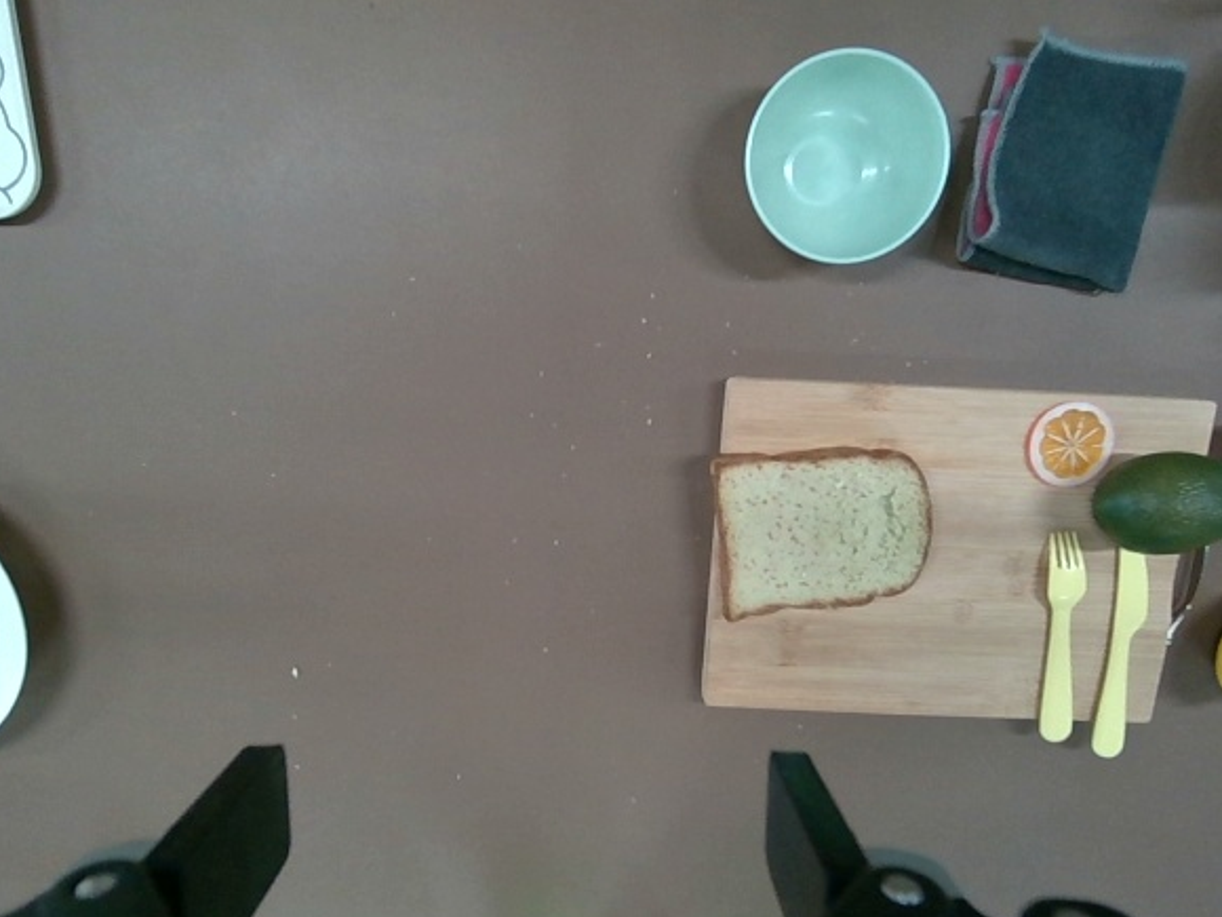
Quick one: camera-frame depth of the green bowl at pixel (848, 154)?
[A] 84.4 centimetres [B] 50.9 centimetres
B
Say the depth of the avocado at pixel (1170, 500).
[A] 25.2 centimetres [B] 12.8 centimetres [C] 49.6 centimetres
C
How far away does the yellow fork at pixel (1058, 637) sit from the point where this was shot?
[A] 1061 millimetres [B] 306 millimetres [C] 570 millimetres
C
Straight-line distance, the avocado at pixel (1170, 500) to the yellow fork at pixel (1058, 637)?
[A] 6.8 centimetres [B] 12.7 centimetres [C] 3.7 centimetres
B
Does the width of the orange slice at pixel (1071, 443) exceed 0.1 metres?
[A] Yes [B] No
B
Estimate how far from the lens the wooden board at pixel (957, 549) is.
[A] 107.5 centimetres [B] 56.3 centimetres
B
